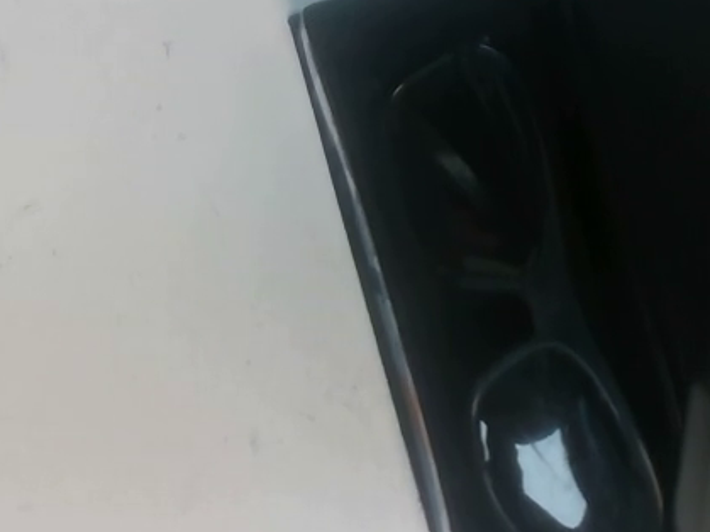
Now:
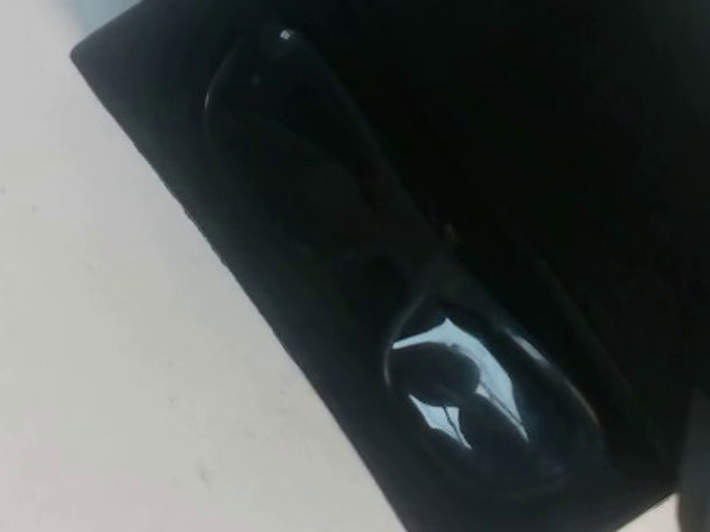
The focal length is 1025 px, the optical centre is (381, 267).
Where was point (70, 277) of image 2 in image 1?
[191, 211]
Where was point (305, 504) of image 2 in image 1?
[340, 498]
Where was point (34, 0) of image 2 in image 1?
out of view
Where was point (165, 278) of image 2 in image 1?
[281, 243]
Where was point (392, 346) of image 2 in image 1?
[491, 380]
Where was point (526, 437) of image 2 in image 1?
[591, 504]
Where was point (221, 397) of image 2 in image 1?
[295, 372]
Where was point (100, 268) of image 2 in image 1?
[223, 213]
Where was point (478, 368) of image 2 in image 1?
[570, 427]
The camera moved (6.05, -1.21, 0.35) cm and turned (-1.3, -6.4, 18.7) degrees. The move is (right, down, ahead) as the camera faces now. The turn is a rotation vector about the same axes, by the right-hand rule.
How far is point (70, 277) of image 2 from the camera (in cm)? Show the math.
Match in image 1: (191, 211)
Lens distortion: small
With the camera's turn undone = (191, 211) rotated by (1.3, 6.4, -18.7) degrees = (294, 234)
Shift in x = 294 - 70 = 224 px
Pixels from centre = 294 - 381 = -87 px
Depth = (focal length * move right - pixels from centre * move ahead) / shift = (1025 * 6.05 - (-87) * 0.35) / 224 = (6201.25 - (-30.45)) / 224 = 6231.7 / 224 = 27.8 cm
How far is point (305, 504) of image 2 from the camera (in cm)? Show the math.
Match in image 1: (340, 498)
Lens distortion: small
With the camera's turn undone = (340, 498) rotated by (1.3, 6.4, -18.7) degrees = (525, 458)
Shift in x = 525 - 305 = 220 px
Pixels from centre = 525 - 381 = 144 px
Depth = (focal length * move right - pixels from centre * move ahead) / shift = (1025 * 6.05 - 144 * 0.35) / 220 = (6201.25 - 50.4) / 220 = 6150.85 / 220 = 28.0 cm
